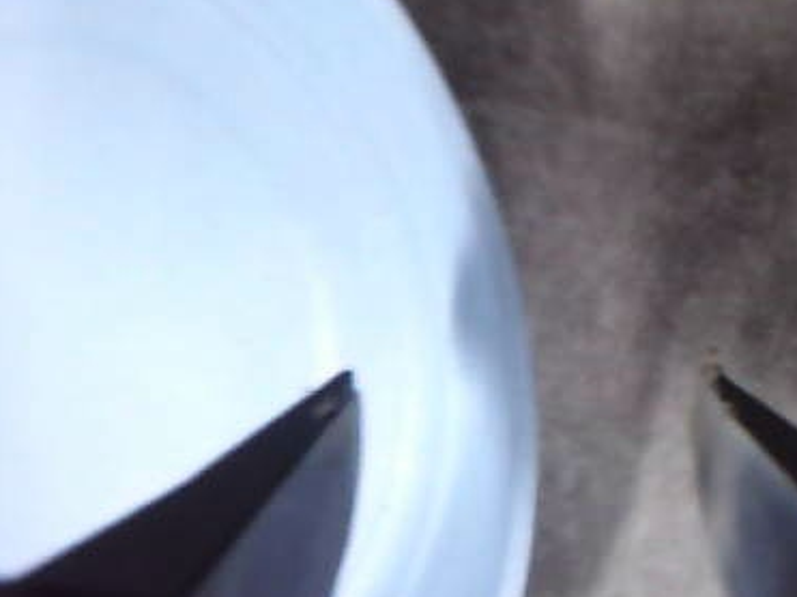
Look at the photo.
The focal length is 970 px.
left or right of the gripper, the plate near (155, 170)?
left
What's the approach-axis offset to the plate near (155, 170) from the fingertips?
roughly 5.0 cm
